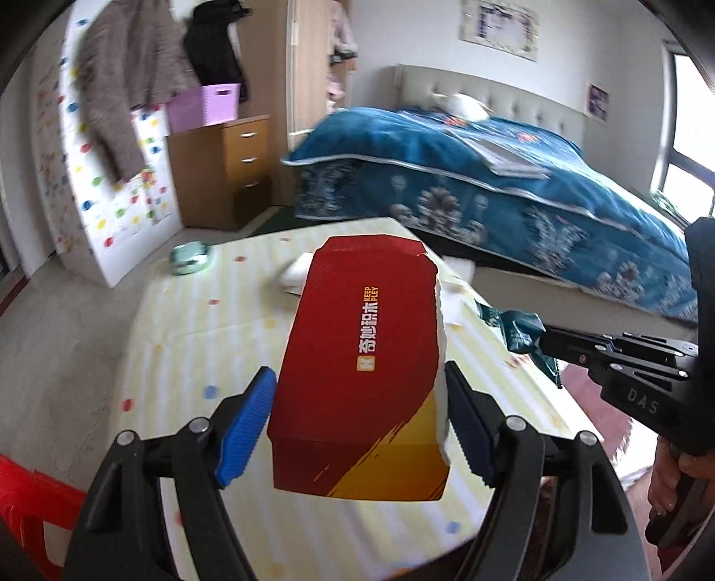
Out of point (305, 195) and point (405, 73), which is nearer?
point (305, 195)

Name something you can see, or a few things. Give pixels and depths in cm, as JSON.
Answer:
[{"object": "red box", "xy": [362, 367], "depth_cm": 11.1}]

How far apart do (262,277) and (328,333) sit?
0.248 metres

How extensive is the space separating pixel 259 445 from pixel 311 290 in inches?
5.16

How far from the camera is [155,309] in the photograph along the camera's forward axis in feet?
0.944

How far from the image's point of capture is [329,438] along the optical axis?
0.091m

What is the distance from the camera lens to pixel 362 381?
10.6cm

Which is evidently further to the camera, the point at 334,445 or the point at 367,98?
the point at 367,98

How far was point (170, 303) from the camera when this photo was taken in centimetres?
29.7

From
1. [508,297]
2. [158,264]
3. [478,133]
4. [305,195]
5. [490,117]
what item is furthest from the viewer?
[490,117]

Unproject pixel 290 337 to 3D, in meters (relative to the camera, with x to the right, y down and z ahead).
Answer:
(-0.030, 0.016, 0.124)

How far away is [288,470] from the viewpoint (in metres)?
0.089

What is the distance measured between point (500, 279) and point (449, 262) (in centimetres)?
15.1

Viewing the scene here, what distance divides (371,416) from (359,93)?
2704mm

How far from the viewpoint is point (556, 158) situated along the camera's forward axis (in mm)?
1307

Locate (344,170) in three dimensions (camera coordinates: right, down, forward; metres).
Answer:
(-0.027, -0.291, 0.559)

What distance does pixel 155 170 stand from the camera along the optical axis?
105.0 cm

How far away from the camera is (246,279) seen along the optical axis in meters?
0.338
